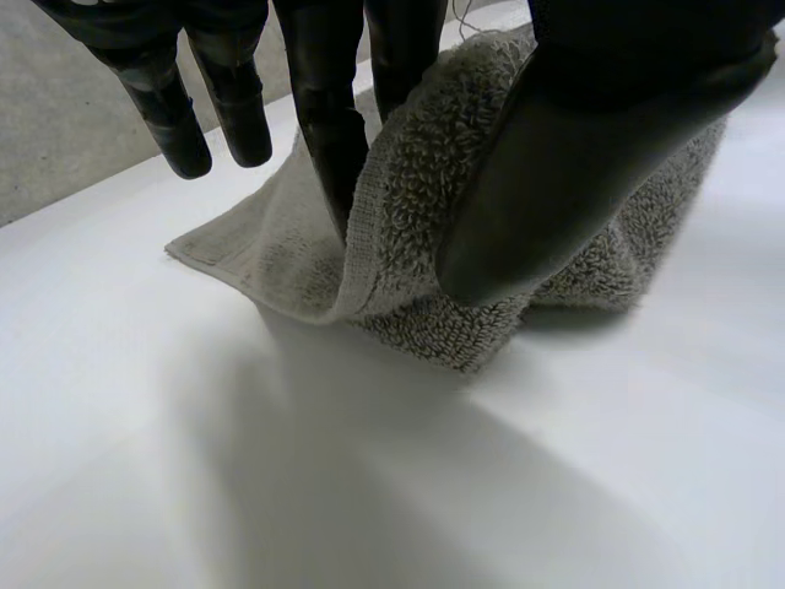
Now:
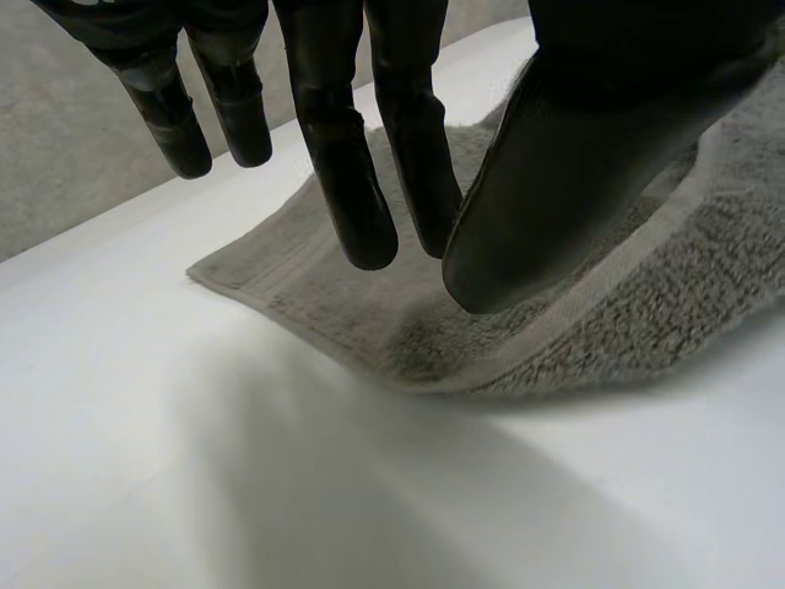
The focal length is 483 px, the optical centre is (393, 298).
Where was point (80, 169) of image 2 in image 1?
[65, 143]
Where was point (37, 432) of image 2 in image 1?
[22, 395]
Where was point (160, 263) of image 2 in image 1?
[143, 238]
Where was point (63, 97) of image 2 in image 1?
[47, 69]
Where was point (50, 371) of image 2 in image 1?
[35, 339]
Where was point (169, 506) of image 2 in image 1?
[143, 461]
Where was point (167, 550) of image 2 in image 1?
[139, 498]
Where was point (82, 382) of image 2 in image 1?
[65, 350]
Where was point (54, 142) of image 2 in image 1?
[38, 115]
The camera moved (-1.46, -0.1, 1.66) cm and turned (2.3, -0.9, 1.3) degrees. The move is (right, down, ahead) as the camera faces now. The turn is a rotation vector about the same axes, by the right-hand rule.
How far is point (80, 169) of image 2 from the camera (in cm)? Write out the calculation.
Same point in image 1: (65, 143)
Lens distortion: small
Corrected for the turn = (65, 143) rotated by (-2.3, 0.9, -1.3) degrees = (77, 173)
Shift in y = 173 - 169 = 4 px, too small to triangulate
Estimated depth ≈ 59.1 cm
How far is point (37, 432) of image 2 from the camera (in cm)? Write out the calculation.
Same point in image 1: (22, 395)
Lens distortion: small
Corrected for the turn = (22, 395) rotated by (-2.3, 0.9, -1.3) degrees = (33, 422)
Shift in y = 422 - 432 = -10 px
Pixels from centre = 422 - 298 = 124 px
Depth = (focal length × move down - pixels from centre × move ahead) / shift = (483 × (-0.1) - 124 × 1.66) / (-10) = (-48.3 - 205.84) / (-10) = -254.14 / (-10) = 25.4 cm
